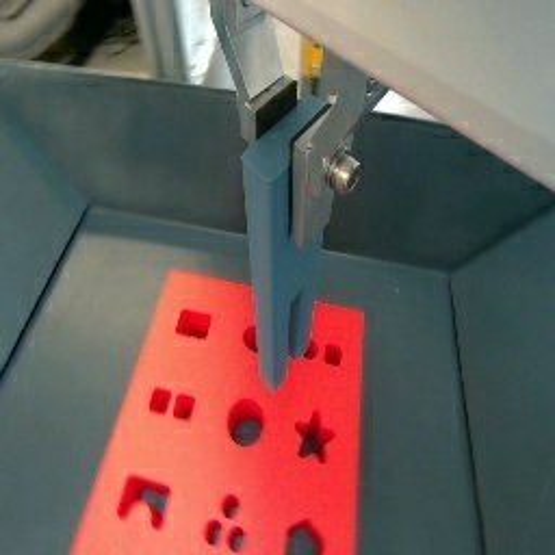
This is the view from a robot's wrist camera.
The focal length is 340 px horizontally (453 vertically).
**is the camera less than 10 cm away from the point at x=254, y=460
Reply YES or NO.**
NO

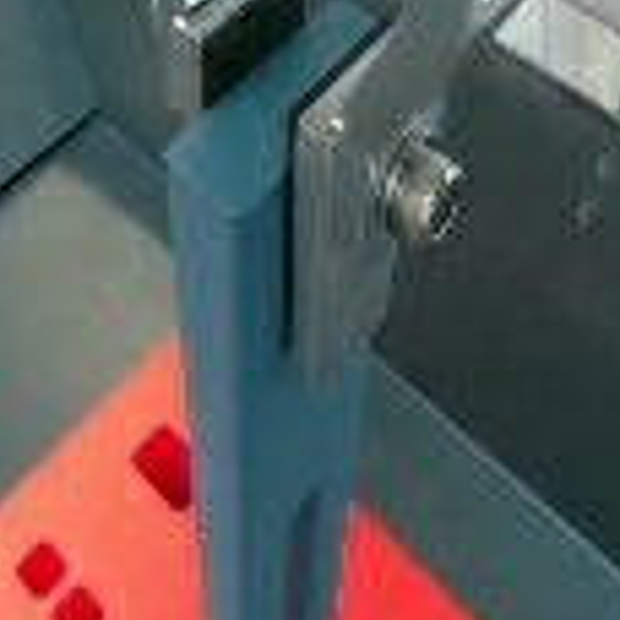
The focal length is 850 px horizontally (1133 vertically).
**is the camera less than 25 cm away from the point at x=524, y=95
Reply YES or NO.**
NO

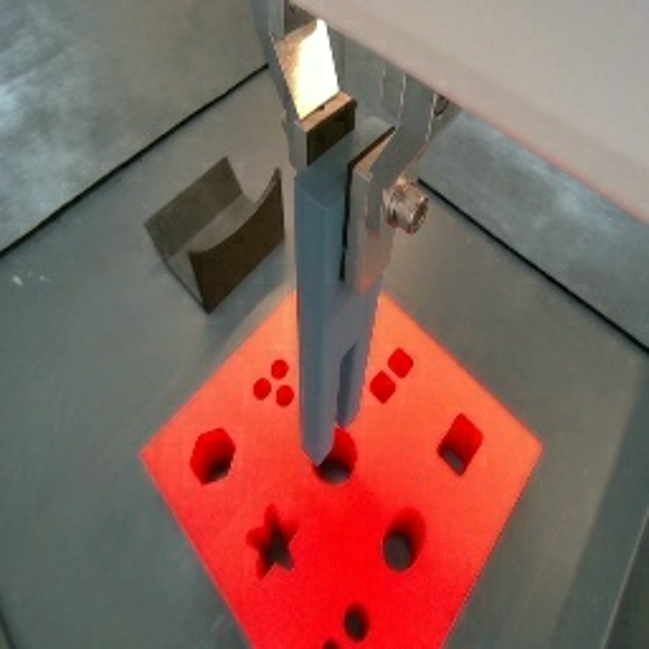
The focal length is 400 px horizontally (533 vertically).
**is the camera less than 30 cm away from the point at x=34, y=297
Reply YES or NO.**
NO

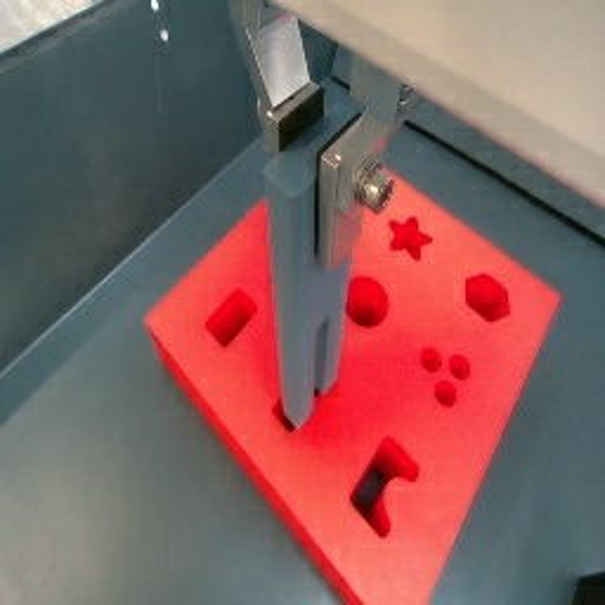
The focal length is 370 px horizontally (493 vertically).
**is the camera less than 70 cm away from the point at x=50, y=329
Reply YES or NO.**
YES

